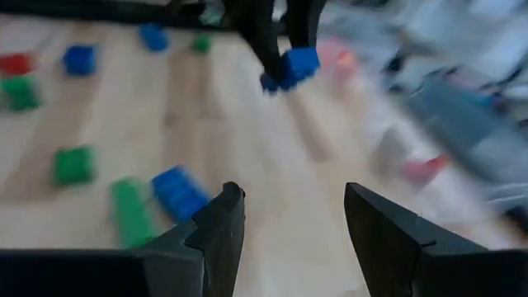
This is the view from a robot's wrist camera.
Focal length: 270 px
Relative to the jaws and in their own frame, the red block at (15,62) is 347 millimetres left, 43 millimetres up and 274 millimetres forward.
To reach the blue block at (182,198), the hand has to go left.
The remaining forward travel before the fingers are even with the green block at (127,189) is 106 millimetres.
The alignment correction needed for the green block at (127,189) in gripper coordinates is 132 millimetres left and 55 millimetres down.
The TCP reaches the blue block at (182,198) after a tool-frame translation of 89 millimetres left, 70 millimetres down and 117 millimetres forward.
